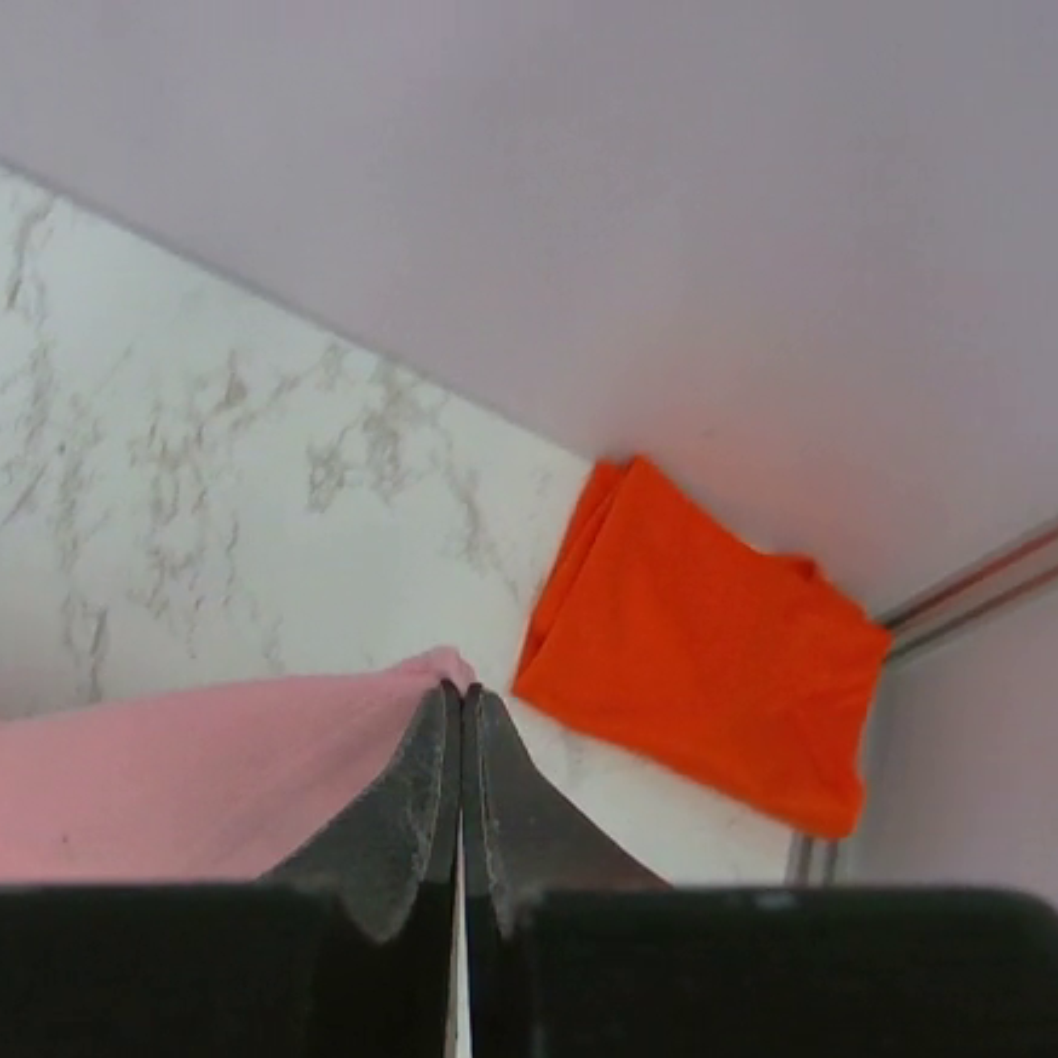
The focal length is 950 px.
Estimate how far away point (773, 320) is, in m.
0.539
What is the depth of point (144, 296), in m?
0.626
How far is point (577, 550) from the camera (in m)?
0.622
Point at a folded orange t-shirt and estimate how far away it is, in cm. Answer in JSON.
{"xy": [710, 642], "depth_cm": 60.9}
